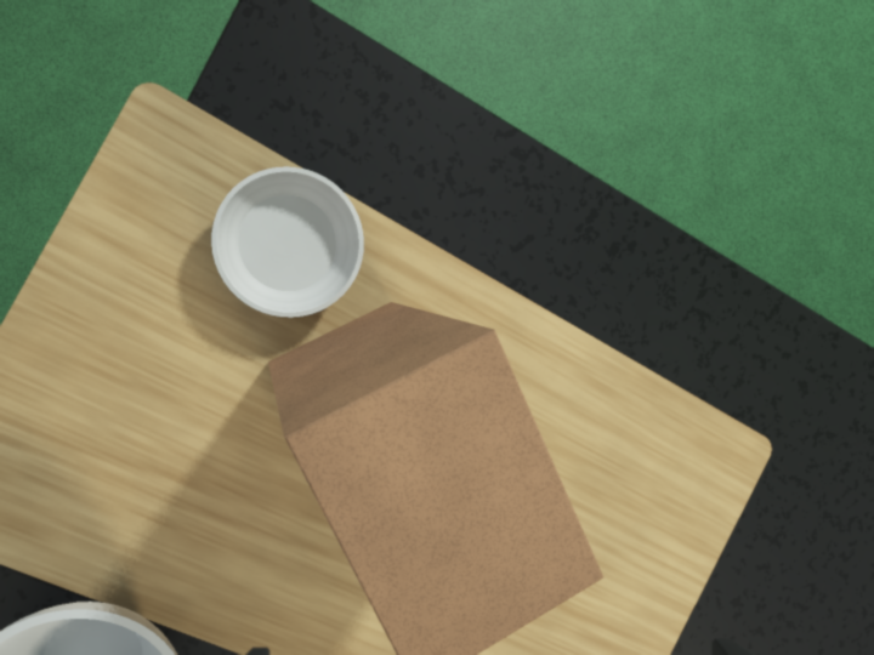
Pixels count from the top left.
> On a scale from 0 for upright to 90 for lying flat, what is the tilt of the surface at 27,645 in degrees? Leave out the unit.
30
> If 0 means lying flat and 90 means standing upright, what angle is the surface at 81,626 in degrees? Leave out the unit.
0
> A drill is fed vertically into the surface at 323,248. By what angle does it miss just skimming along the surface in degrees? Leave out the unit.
90
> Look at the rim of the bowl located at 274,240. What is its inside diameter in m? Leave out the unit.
0.08
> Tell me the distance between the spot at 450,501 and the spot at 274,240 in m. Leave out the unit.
0.21
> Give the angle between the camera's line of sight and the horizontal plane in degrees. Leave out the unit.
75
